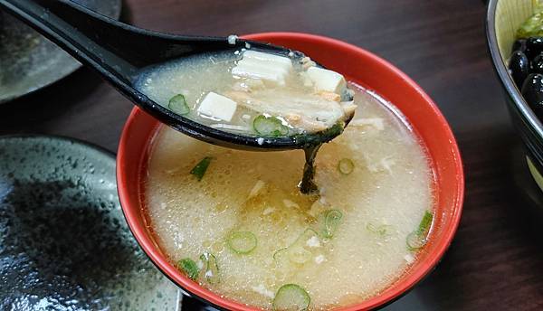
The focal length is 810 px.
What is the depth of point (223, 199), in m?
0.269
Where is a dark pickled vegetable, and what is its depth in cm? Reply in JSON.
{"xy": [519, 67], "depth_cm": 28.2}
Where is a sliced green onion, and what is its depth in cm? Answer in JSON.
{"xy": [420, 232], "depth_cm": 26.3}
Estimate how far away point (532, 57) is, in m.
0.287
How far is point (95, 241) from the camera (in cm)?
28.2
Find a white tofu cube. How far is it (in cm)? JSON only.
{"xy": [263, 67], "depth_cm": 27.6}
